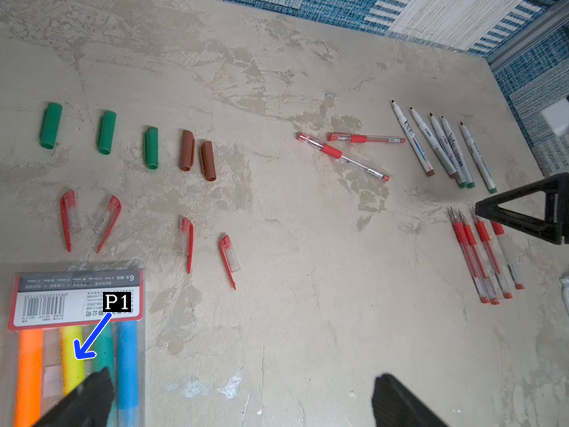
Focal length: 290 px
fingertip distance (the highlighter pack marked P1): 177 millimetres.
